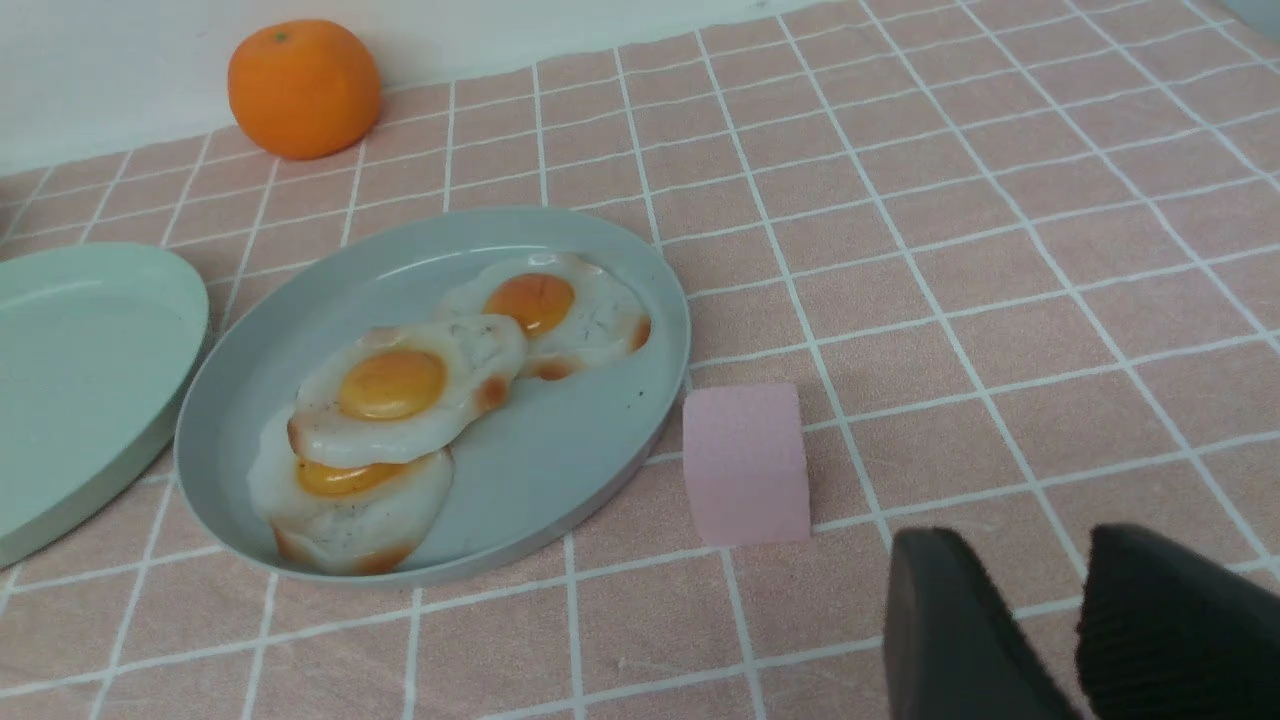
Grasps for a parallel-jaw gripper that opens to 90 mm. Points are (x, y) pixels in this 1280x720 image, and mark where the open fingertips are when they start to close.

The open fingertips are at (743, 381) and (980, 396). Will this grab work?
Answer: No

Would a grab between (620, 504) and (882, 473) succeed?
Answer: Yes

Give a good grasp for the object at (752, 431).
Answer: [[660, 495], [842, 480]]

